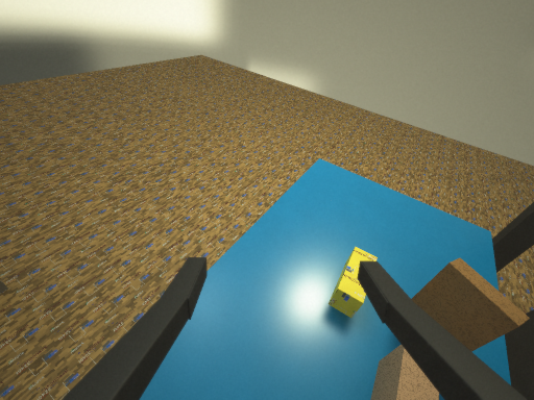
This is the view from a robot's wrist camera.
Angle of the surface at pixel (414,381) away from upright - 90 deg
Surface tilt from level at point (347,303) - 90 deg
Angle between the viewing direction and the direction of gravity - 49 deg
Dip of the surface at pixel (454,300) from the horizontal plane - 90 deg
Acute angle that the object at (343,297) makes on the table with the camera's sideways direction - 59 deg
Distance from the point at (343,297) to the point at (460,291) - 0.186 metres
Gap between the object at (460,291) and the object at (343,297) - 0.075 metres
